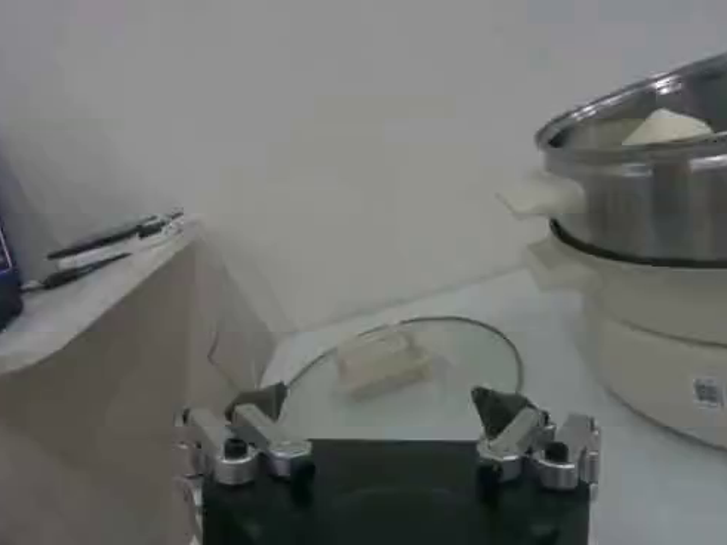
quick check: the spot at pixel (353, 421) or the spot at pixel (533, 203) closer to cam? It looks like the spot at pixel (533, 203) is nearer.
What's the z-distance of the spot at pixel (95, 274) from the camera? It's roughly 0.592 m from the lens.
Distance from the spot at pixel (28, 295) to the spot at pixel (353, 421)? Just about 0.450 m.
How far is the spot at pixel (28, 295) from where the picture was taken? About 0.618 m from the camera.
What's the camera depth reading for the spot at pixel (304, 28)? Maybe 0.609 m.
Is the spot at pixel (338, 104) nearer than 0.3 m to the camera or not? No
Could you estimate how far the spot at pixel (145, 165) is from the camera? The depth is 0.686 m.
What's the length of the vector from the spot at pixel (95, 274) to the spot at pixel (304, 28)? I'd say 0.400 m.
